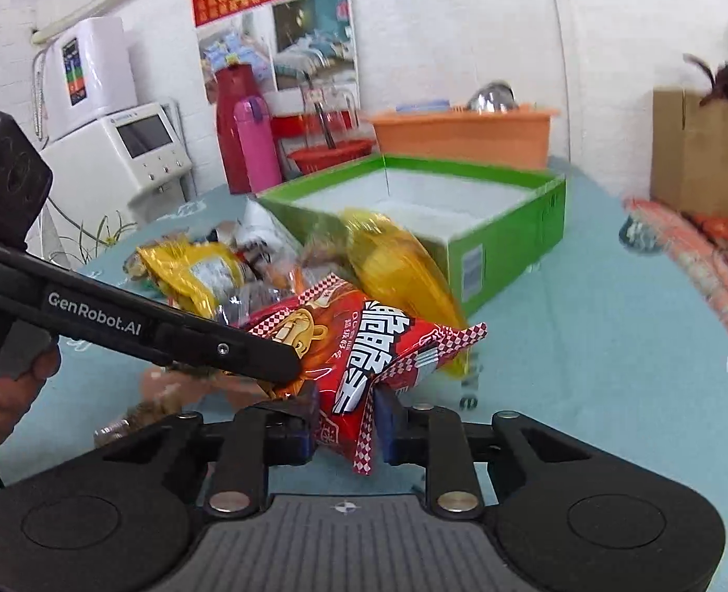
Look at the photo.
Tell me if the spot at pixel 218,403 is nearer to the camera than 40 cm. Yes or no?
yes

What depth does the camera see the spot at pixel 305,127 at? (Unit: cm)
76.6

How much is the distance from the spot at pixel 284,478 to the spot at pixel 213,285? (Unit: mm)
148

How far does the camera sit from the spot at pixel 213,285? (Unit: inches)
10.5

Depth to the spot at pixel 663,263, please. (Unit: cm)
29.8

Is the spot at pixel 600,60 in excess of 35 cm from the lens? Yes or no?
yes

